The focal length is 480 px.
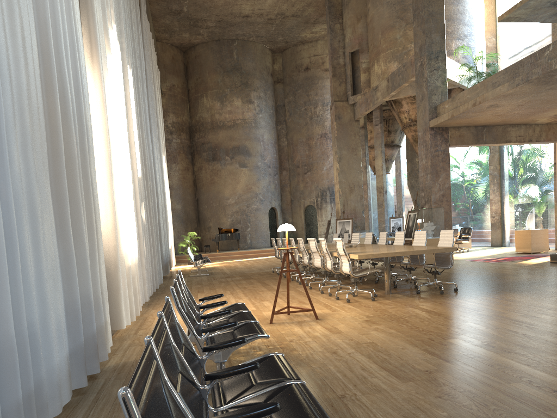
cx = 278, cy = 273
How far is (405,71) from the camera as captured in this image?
15.4 m

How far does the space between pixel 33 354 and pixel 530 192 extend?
77.8 ft

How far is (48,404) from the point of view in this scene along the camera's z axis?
3.03 m

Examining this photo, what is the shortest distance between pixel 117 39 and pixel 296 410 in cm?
709

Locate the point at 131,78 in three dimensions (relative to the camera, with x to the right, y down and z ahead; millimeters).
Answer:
(-2795, -3726, 9113)

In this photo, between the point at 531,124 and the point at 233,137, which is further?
the point at 233,137

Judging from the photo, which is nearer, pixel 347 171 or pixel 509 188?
pixel 347 171

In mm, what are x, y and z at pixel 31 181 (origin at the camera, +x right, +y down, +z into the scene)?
(-1535, -572, 2969)

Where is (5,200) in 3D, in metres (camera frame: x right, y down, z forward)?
(-1.40, -0.38, 2.46)

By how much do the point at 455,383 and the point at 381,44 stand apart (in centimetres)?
1696

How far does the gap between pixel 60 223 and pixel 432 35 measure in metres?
13.2

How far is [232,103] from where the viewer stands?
2575 centimetres

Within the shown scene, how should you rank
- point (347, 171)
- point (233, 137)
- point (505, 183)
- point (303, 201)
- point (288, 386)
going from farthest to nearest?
point (505, 183) > point (303, 201) > point (233, 137) > point (347, 171) > point (288, 386)

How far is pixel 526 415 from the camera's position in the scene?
2.83 m

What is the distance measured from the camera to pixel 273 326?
604cm

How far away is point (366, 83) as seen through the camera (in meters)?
19.5

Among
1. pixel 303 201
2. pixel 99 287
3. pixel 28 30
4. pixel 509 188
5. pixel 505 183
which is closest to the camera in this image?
pixel 28 30

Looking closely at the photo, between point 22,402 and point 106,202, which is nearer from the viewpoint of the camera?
point 22,402

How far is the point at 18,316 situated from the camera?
8.23 ft

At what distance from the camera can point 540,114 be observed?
1289 centimetres

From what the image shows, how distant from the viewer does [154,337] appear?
71.2 inches

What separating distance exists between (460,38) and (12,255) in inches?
703

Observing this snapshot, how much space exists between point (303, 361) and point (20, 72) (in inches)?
120
